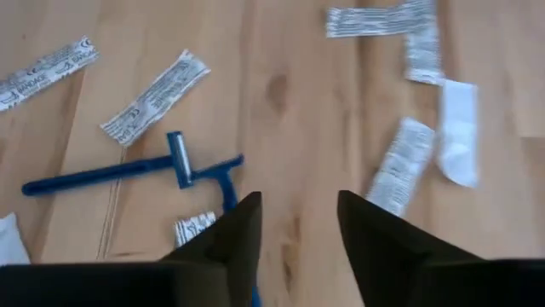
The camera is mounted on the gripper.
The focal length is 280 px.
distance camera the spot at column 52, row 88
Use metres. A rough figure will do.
Approximately 0.22 metres.
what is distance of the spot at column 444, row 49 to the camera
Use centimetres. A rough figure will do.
Its depth is about 24 centimetres.
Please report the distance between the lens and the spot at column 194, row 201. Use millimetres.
Looks like 198 millimetres.
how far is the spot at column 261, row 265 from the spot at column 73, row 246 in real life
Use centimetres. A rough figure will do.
~13 centimetres
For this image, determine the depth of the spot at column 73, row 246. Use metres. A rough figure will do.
The depth is 0.19 metres.
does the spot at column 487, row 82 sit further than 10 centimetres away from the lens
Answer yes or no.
Yes
